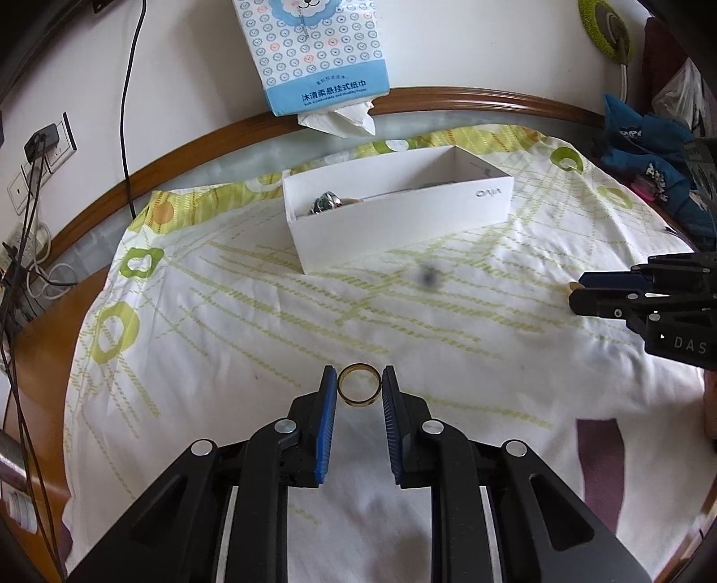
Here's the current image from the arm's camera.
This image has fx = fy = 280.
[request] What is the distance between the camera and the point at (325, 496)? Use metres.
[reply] roughly 0.099 m
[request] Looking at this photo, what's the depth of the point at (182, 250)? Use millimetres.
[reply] roughly 255 mm
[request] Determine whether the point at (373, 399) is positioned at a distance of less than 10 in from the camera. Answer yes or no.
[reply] yes
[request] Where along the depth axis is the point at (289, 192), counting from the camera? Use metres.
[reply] roughly 0.237 m
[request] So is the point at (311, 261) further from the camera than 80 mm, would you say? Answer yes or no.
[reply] yes
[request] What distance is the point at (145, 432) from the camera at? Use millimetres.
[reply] roughly 120 mm
